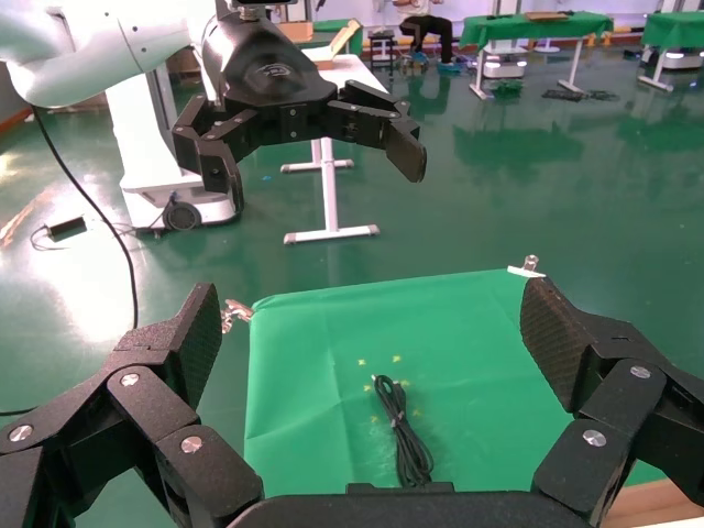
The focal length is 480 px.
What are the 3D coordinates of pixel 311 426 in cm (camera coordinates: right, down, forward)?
(-6.0, 24.3, 71.4)

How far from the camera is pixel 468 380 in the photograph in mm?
792

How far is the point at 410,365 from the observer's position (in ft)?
2.689

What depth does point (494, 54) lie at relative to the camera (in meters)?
3.811

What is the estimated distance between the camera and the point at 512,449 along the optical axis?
0.679m

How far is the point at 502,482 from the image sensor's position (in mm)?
638

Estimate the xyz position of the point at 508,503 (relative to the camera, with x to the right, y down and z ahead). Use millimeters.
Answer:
(23, 35, 71)

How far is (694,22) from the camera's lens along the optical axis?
3333 millimetres

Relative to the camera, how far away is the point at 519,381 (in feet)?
2.585

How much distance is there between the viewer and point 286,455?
67.1 centimetres

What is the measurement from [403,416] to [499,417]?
151 millimetres

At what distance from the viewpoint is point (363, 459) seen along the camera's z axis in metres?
0.666

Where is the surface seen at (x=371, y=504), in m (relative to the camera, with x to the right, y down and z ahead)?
(0.003, 0.036, 0.072)
